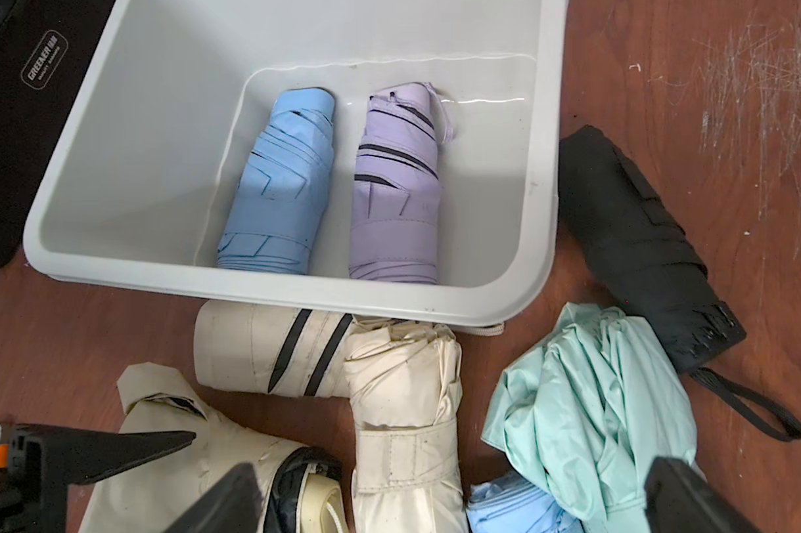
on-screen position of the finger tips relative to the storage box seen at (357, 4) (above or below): below
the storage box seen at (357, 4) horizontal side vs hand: left
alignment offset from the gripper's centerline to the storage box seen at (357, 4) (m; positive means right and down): (-0.075, -0.085)
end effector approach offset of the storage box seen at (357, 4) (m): 0.283
